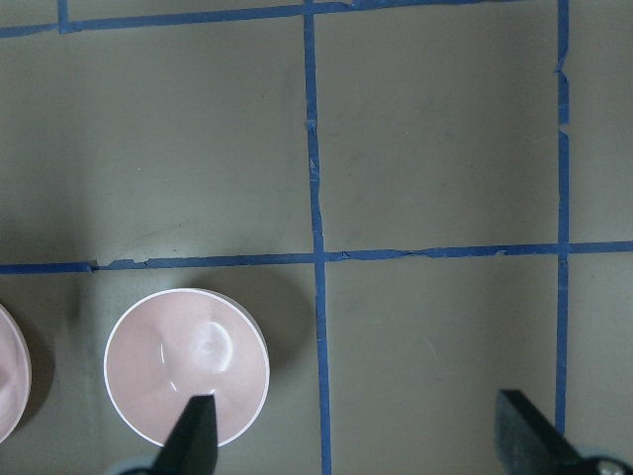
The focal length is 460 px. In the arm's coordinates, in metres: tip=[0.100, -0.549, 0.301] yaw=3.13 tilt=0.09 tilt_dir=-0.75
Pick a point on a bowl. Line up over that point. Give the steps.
Bowl: at (183, 343)
Spot straight below the gripper: (352, 286)
Gap right in the image ~ -0.173 m
Gap up in the image ~ -0.058 m
Image right, in the arm's axes = (cos(yaw), sin(yaw)) = (cos(3.13), sin(3.13)) = (-1.000, 0.012)
Image up, in the arm's axes = (-sin(yaw), cos(yaw)) = (-0.012, -1.000)
Move = gap right * image right + gap up * image up = -0.173 * (-1.000, 0.012) + (-0.058) * (-0.012, -1.000) = (0.174, 0.056) m
Goal = tip + move = (0.100, -0.549) + (0.174, 0.056) = (0.274, -0.493) m
Distance to move = sqrt(0.174**2 + 0.056**2) = 0.183 m
Lined up before moving (within 0.02 m)? 0.183 >= 0.02, so no
